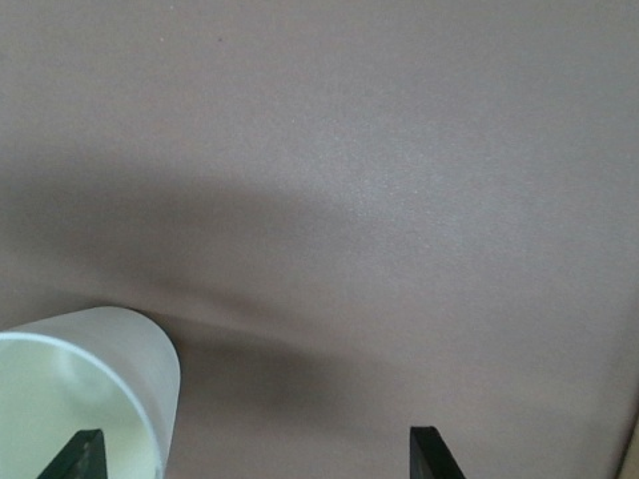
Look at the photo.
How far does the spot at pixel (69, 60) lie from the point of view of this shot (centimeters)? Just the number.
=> 19.5
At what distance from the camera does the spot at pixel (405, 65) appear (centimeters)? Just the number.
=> 20.6
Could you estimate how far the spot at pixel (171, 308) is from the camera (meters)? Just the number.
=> 0.207
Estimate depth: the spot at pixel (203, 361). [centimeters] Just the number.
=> 20.9
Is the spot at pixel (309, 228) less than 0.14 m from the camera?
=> Nope
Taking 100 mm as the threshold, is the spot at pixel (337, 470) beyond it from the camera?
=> Yep
